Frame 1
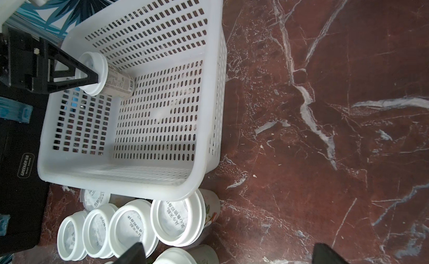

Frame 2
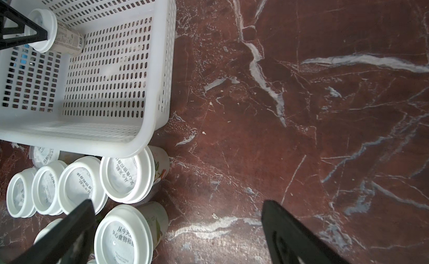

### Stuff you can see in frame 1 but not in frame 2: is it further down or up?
Up

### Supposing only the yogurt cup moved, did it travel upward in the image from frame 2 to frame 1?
No

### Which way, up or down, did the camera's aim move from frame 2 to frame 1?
Up

